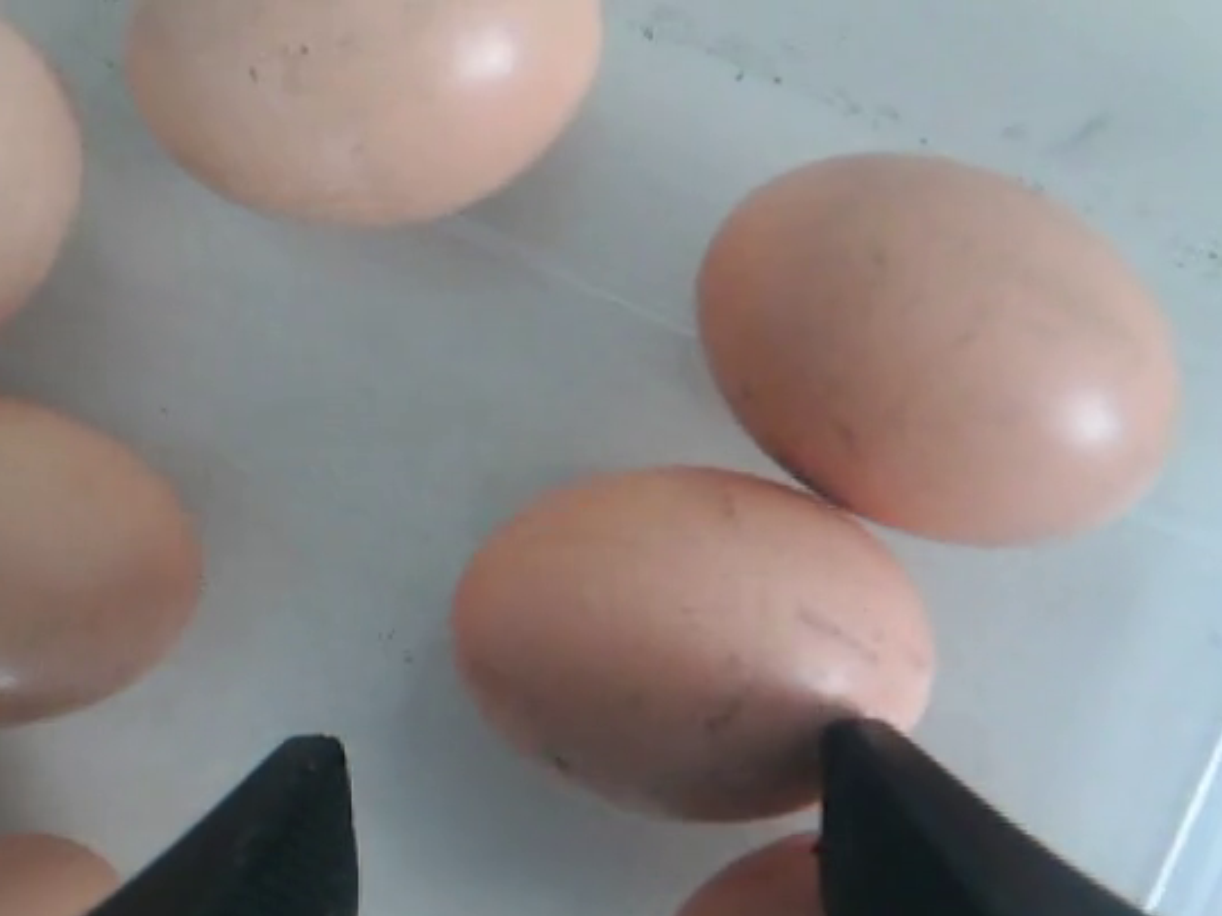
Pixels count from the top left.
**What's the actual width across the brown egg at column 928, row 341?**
5.4 cm

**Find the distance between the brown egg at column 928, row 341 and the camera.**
11.5 cm

